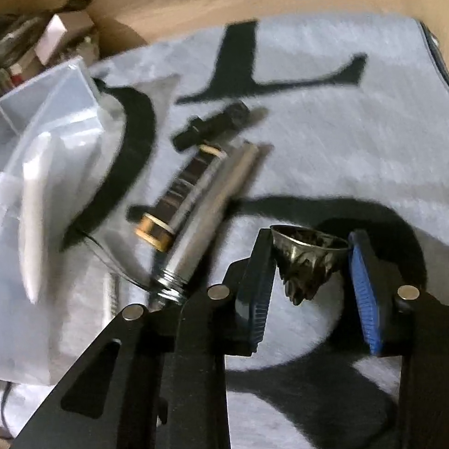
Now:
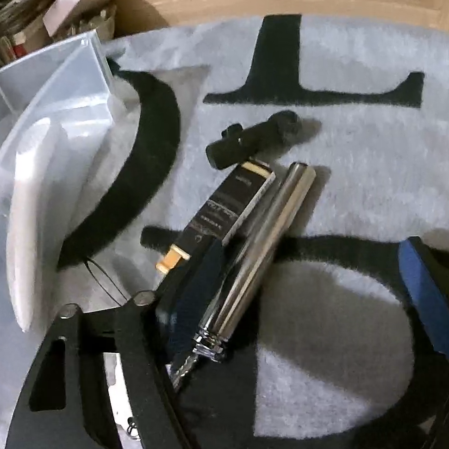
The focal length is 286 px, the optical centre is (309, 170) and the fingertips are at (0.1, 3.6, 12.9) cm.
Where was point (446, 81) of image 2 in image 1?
[387, 58]
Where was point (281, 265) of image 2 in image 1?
[228, 222]
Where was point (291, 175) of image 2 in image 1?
[237, 152]
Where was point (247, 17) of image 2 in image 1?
[211, 27]
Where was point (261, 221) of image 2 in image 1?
[213, 191]
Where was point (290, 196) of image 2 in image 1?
[235, 168]
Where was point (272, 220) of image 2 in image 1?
[218, 188]
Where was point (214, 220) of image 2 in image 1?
[178, 192]
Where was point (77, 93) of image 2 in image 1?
[71, 110]
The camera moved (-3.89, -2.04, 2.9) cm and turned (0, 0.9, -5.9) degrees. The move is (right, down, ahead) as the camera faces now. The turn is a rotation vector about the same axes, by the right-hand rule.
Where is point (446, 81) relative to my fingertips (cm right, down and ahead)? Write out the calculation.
In image 1: (387, 58)
Lens distortion: too large to triangulate
Depth: about 21.9 cm
Right of the camera: about 11.8 cm
Down from the camera: about -7.7 cm
Offset = (right, down, depth) - fingertips = (11.8, -7.7, 21.9) - (0.1, 3.6, 12.9) = (11.7, -11.3, 9.0) cm
Would the fingertips close on that exact spot? no
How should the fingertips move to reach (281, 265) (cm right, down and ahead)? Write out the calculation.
In image 1: (228, 222)
Lens distortion: small
With the camera's turn undone = (228, 222) rotated by (0, -0.9, 5.9) degrees = (218, 213)
Parallax in x = 218 - 281 = -63 px
Pixels from centre = 218 - 309 = -91 px
Depth = (focal length * move right - pixels from centre * move ahead) / parallax = (286 * (-3.89) - (-91) * 2.9) / (-63) = (-1112.54 - (-263.9)) / (-63) = -848.64 / (-63) = 13.5 cm
Right of the camera: about -1.4 cm
Down from the camera: about 4.7 cm
Offset = (right, down, depth) - fingertips = (-1.4, 4.7, 13.5) - (0.1, 3.6, 12.9) = (-1.5, 1.1, 0.6) cm
Would the fingertips close on that exact spot? maybe
